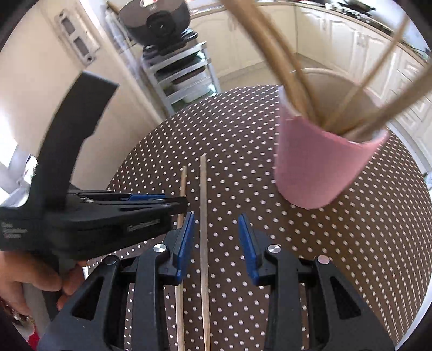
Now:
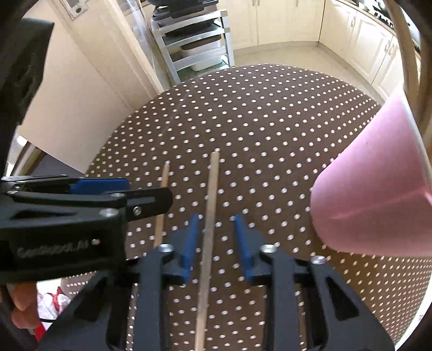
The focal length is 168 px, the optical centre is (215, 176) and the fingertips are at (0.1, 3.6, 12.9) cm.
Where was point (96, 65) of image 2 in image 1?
[108, 104]
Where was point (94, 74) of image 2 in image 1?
[106, 112]
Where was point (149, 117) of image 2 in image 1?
[150, 146]
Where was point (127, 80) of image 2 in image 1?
[131, 116]
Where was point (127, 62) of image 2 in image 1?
[130, 98]
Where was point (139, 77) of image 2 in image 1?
[141, 111]
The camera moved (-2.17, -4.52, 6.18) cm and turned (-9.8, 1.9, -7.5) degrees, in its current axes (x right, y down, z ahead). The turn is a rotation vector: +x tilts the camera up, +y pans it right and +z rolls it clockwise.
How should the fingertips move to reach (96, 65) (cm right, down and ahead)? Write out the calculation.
Same point in image 1: (108, 104)
Lens distortion: too large to triangulate
Depth by eye ≈ 13.9 cm
Right of the camera ≈ -15.7 cm
Down from the camera ≈ -14.5 cm
Offset = (right, down, depth) − fingertips = (-15.7, -14.5, 13.9) − (0.1, 3.6, 12.9) = (-15.8, -18.1, 1.0) cm
Between the fingers? no
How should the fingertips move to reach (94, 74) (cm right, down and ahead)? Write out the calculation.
Same point in image 1: (106, 112)
Lens distortion: too large to triangulate
Depth by eye ≈ 14.8 cm
Right of the camera ≈ -16.3 cm
Down from the camera ≈ -13.7 cm
Offset = (right, down, depth) − fingertips = (-16.3, -13.7, 14.8) − (0.1, 3.6, 12.9) = (-16.4, -17.3, 1.9) cm
Between the fingers? no
